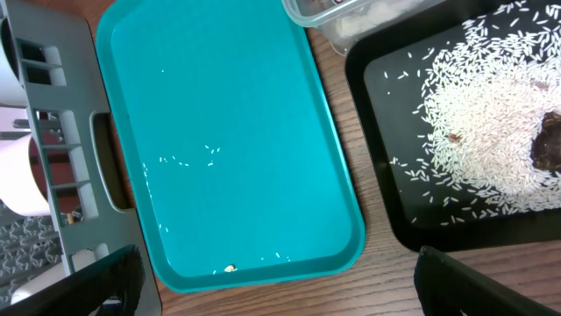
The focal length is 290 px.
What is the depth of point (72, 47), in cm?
41.4
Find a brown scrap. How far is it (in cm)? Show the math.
Position in the image: (547, 144)
Edge pixels: (546, 115), (546, 169)
Size in pixels = 169 - 115 = 54 px
Actual size: about 4.2 cm
Distance = focal length * actual size / size in pixels = 290 * 4.2 / 54 = 22.6 cm
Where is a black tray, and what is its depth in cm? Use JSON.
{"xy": [412, 202], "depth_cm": 26.6}
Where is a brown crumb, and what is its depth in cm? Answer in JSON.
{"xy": [230, 269], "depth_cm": 35.8}
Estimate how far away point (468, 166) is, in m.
0.244
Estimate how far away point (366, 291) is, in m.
0.292
